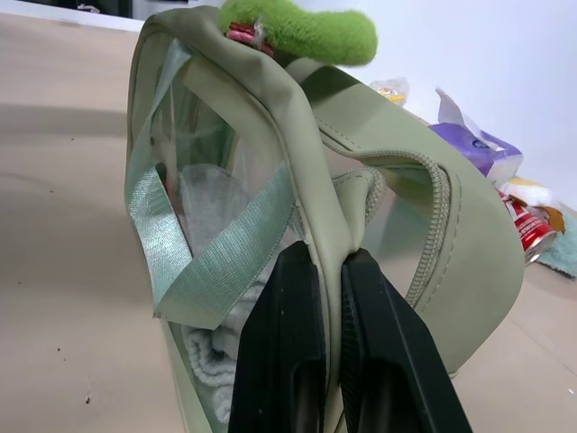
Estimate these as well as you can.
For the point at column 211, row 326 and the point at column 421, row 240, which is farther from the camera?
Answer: The point at column 211, row 326.
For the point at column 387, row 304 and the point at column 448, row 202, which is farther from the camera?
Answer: The point at column 448, row 202.
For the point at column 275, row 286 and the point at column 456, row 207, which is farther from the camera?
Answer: The point at column 456, row 207.
